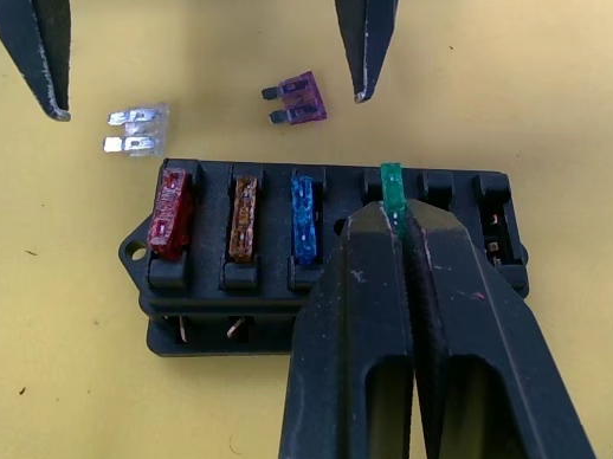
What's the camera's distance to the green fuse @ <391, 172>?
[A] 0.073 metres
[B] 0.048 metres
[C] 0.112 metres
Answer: [C]
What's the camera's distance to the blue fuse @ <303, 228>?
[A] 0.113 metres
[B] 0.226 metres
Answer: [A]
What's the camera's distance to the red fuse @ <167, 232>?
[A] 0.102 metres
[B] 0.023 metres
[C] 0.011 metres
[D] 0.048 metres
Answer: [A]
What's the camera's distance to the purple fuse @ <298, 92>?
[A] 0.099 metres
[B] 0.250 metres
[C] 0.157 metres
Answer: [C]
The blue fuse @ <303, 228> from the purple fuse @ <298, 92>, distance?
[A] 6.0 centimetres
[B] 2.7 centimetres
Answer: [A]
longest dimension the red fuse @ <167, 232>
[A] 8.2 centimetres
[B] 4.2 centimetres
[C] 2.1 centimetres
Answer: [C]
